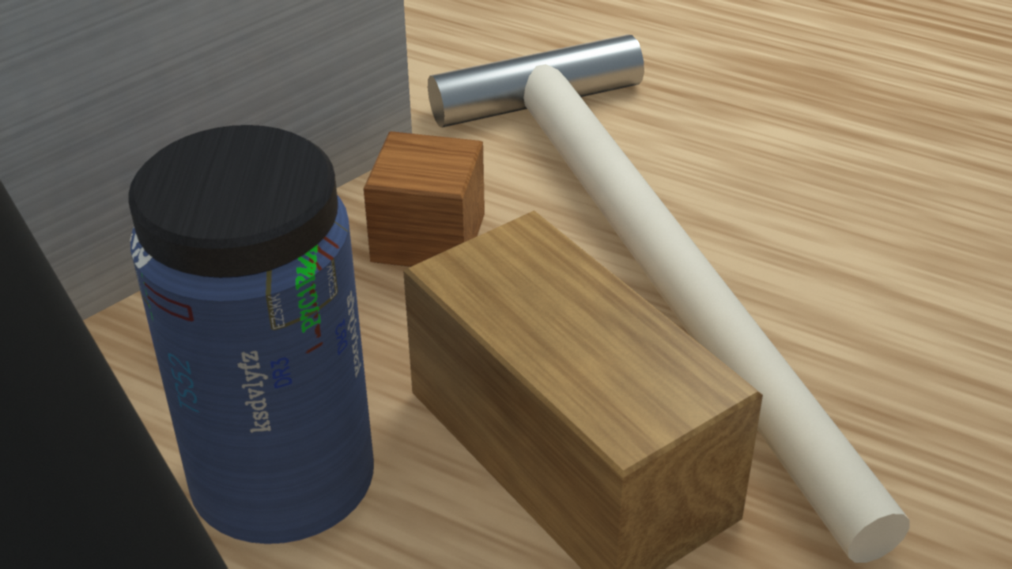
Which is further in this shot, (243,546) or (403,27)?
(403,27)

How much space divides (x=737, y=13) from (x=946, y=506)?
366 mm

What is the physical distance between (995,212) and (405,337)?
284 mm

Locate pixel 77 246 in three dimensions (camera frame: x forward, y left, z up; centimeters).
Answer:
(56.0, 17.7, 1.6)

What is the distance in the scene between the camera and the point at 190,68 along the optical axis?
0.556 m

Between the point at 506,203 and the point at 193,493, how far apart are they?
8.80 inches

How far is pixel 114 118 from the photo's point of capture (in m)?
0.542

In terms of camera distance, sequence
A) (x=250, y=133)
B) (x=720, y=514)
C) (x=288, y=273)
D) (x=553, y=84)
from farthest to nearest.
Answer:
1. (x=553, y=84)
2. (x=720, y=514)
3. (x=250, y=133)
4. (x=288, y=273)

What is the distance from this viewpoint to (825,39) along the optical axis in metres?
0.754

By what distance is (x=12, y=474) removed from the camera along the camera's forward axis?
21.7 cm

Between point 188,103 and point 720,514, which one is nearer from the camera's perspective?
point 720,514

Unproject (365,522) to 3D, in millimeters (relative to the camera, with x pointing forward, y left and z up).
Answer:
(496, 51, -87)

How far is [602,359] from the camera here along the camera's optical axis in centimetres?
46.4

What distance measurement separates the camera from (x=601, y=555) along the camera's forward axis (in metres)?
0.460

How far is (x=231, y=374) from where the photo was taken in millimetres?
426

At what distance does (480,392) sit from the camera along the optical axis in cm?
48.9

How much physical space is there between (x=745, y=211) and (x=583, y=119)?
0.089 meters
